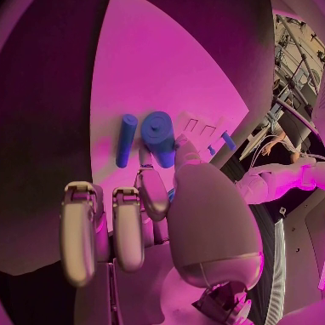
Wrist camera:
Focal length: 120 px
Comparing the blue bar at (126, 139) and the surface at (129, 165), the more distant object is the surface at (129, 165).
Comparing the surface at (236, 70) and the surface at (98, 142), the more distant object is the surface at (236, 70).
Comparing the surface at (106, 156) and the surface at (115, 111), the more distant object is the surface at (106, 156).
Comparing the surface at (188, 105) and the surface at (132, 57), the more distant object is the surface at (188, 105).
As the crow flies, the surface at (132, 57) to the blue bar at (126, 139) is 0.057 meters.
